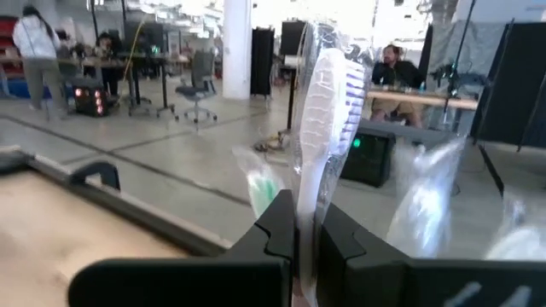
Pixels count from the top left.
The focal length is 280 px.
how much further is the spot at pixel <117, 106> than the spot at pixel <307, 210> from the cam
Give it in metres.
4.78 metres
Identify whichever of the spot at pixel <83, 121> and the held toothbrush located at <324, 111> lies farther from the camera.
the spot at pixel <83, 121>
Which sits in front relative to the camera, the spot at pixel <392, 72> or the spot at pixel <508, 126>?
the spot at pixel <392, 72>
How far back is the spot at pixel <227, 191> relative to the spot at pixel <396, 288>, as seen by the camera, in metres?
2.32 metres
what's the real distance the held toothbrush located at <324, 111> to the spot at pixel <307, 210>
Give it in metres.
0.03 metres
